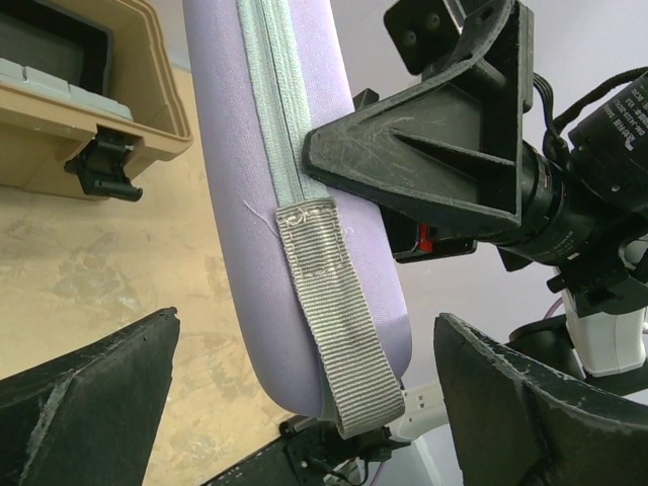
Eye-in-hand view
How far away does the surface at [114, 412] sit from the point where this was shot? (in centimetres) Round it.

10 centimetres

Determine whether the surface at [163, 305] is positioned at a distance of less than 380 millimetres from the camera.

no

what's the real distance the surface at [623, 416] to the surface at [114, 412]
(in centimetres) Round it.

10 centimetres

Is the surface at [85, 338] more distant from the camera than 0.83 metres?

no

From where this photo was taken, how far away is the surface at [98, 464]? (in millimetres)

94 millimetres

